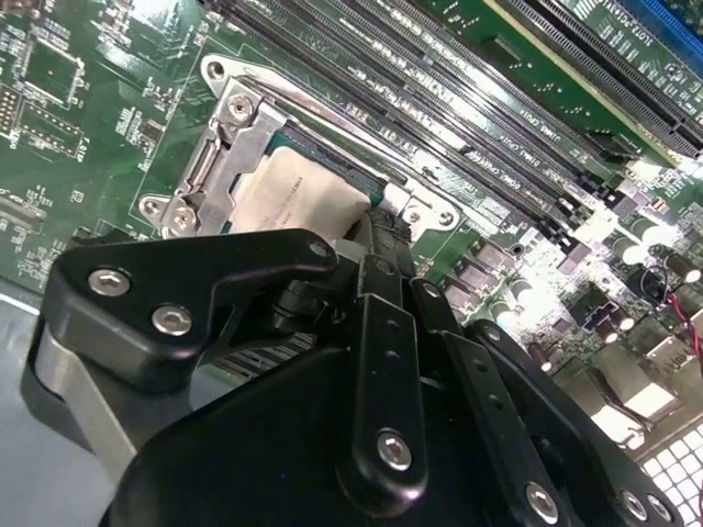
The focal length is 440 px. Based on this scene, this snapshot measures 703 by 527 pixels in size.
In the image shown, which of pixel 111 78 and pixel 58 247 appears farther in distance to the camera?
pixel 58 247

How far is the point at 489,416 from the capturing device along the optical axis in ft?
0.26

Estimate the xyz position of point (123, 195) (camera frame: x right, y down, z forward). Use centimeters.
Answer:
(-8.3, -2.4, 15.9)

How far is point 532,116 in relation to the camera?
144 mm

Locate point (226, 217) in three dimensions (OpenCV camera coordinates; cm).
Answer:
(-4.4, -1.6, 15.6)

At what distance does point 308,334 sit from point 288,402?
0.04 metres

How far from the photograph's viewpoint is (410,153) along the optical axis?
0.15 m

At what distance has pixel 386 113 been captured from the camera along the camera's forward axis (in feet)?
0.47

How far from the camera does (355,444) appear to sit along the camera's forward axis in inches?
2.41

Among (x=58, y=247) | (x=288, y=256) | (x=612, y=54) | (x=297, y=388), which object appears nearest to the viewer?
(x=297, y=388)

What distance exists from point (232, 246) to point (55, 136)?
0.337 ft

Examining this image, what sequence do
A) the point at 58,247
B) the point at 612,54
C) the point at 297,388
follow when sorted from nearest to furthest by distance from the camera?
1. the point at 297,388
2. the point at 612,54
3. the point at 58,247

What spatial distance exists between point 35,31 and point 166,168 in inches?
2.15

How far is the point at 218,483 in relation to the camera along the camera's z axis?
0.05 meters

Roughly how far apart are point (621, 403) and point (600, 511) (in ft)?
0.37

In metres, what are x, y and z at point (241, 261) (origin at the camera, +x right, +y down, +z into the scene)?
(-0.023, 0.000, 0.091)

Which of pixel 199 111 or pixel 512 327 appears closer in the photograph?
pixel 199 111

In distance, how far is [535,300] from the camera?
17.5cm

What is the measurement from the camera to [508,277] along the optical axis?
175mm

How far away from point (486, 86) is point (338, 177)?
56 millimetres

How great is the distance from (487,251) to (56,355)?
0.447ft

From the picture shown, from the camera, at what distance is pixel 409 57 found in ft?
0.44
